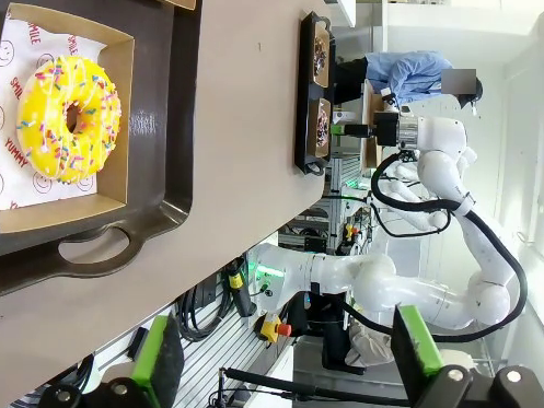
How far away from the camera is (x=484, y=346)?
435.8 centimetres

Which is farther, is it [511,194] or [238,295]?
[511,194]

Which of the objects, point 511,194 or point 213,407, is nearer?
point 213,407

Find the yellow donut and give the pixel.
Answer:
(68, 118)

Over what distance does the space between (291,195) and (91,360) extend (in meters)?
0.583

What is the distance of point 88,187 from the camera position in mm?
307

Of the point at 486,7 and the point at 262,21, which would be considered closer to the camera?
the point at 262,21

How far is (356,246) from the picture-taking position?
2.981 m

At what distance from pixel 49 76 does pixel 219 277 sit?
0.735m

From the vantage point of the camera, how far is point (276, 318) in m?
1.227

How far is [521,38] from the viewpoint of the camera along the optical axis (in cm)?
359.9

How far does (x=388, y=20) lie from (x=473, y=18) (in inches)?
39.04

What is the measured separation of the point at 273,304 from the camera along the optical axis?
1.164 m

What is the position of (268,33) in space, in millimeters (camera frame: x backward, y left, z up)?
(-701, 9, 321)

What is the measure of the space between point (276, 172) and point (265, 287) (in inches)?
17.33

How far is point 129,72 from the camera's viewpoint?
306mm

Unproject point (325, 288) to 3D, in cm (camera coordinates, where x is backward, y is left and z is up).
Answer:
(-111.1, -15.2, -24.2)

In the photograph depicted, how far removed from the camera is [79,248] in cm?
31.8
